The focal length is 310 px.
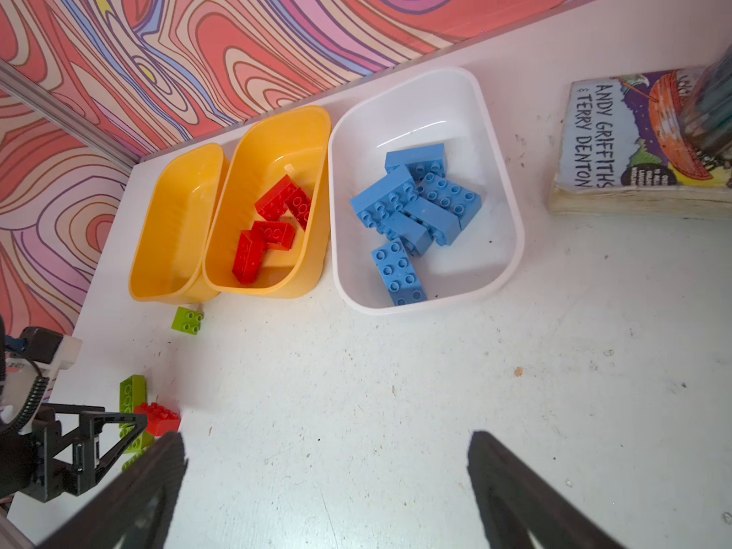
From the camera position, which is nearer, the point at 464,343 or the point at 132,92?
the point at 464,343

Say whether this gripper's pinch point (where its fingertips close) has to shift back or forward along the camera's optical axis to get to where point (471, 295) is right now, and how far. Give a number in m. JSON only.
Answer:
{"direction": "forward", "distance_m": 0.159}

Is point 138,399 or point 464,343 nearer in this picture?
point 464,343

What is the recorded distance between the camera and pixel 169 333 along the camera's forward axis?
17.85 inches

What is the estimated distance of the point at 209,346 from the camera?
417 millimetres

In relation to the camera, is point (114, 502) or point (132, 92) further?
point (132, 92)

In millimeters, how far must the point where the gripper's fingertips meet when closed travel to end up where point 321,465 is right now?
259

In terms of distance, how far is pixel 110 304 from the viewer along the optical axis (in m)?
0.54

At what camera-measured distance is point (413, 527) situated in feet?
0.89

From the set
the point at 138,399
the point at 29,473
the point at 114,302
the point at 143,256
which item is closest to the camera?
the point at 29,473

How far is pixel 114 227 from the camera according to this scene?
63.4cm

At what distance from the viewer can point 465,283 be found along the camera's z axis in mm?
322

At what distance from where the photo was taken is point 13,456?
231 mm

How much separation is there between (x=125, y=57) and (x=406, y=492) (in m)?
0.74

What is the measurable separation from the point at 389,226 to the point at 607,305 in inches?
7.58

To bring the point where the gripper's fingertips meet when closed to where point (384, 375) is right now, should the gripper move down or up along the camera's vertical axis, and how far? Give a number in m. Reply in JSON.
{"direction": "down", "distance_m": 0.047}

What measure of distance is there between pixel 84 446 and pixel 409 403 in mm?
311

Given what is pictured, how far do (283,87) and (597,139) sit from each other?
46.3 centimetres

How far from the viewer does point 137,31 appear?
17.81 inches

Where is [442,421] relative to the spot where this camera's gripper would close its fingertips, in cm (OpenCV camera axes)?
(8.1, 7.4, 19.8)

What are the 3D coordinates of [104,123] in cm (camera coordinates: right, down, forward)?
(-60.2, -32.6, 62.6)

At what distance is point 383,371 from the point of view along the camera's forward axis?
323 mm

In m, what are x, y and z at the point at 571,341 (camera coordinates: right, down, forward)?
(0.165, 0.051, 0.280)

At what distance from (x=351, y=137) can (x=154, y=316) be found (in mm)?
421

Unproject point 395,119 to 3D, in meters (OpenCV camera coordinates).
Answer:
(0.032, -0.178, 0.386)

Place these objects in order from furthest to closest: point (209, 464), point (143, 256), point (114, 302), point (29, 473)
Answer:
1. point (114, 302)
2. point (143, 256)
3. point (209, 464)
4. point (29, 473)

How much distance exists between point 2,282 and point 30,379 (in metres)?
0.48
